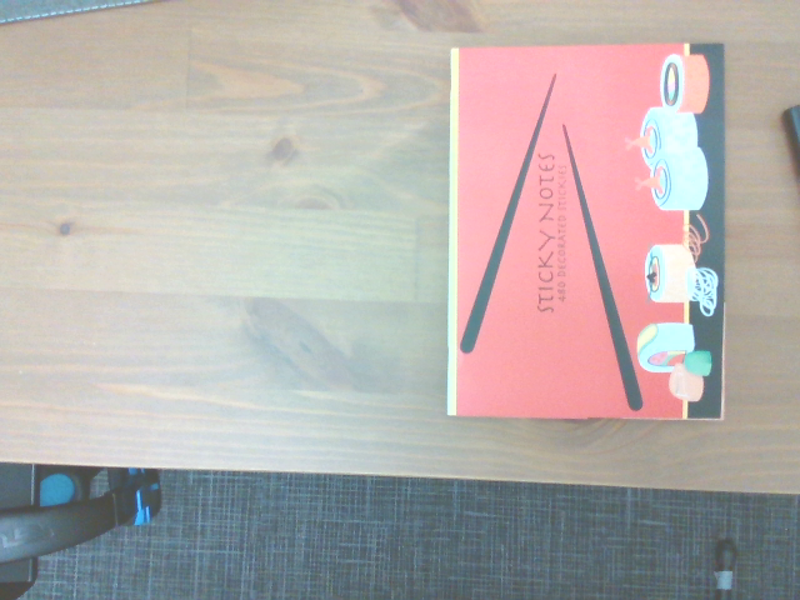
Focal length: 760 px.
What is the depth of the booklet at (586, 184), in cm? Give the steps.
Actual size ≈ 17.8 cm
Endpoints: (586, 45), (586, 418)
Apparent size = 418 - 45 = 373 px
Depth = focal length · actual size / apparent size = 760 · 17.8 / 373 = 36.3 cm
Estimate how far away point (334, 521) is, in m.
1.071
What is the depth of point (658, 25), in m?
0.375
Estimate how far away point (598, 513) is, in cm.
107.0
